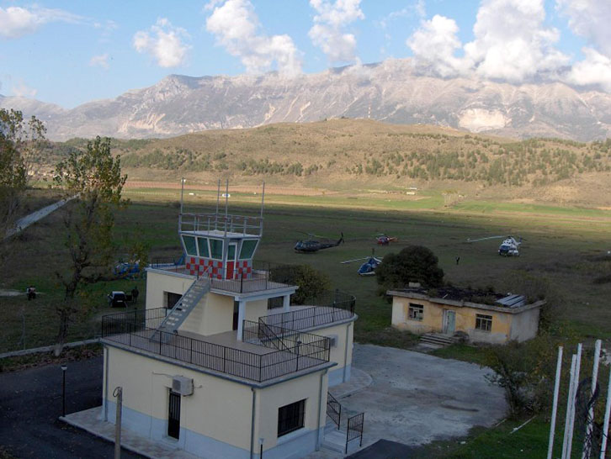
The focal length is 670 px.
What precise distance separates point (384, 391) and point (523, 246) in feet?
188

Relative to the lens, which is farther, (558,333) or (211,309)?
(558,333)

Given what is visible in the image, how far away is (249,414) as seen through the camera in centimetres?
1741

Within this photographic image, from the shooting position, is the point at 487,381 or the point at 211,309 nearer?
the point at 211,309

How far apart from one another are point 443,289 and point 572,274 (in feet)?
84.4

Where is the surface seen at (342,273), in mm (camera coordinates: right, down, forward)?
(2997, 3617, 54938)

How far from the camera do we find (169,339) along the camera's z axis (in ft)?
67.3

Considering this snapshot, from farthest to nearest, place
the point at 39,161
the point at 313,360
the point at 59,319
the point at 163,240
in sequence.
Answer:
1. the point at 163,240
2. the point at 59,319
3. the point at 39,161
4. the point at 313,360

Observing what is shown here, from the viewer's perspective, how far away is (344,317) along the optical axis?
2611cm

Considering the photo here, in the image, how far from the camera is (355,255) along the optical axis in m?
66.1

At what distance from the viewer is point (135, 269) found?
47688mm

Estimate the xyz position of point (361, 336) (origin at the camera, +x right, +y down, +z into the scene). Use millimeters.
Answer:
(2846, 5457, 34125)

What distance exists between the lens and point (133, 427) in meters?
20.2

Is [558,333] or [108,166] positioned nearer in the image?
[108,166]

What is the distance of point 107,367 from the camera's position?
68.5ft

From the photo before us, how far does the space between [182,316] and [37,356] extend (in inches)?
382

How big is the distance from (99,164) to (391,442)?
1579cm

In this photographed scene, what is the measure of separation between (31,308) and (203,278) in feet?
60.7

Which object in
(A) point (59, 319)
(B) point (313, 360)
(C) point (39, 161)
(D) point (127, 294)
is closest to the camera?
(B) point (313, 360)

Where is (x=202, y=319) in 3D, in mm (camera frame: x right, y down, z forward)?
(-3306, 2901, 21516)

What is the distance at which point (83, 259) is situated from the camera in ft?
89.9

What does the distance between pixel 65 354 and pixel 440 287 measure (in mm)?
22825

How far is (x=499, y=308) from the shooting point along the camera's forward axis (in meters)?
32.8
